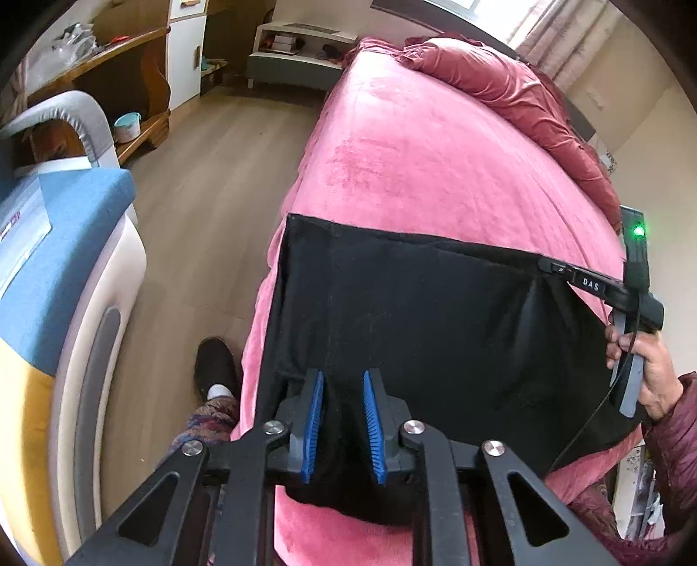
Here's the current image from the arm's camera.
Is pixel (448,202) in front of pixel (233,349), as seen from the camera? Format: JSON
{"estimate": true}
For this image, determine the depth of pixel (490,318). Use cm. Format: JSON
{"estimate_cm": 20.7}
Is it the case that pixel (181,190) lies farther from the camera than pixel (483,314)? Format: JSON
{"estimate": true}
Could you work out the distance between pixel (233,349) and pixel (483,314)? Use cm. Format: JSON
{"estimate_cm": 54.0}
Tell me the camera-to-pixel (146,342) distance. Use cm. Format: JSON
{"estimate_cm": 52.9}
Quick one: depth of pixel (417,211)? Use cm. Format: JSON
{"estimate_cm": 25.6}
